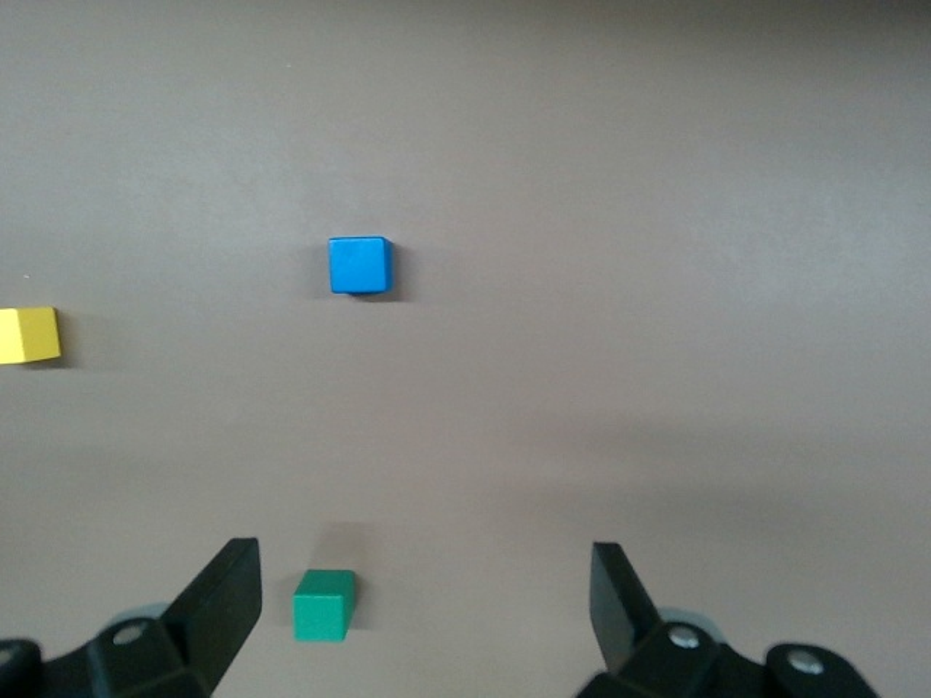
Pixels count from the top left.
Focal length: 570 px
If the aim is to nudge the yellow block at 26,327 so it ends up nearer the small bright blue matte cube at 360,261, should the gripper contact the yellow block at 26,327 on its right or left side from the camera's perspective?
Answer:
left
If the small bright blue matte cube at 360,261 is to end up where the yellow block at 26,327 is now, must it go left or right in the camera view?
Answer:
left
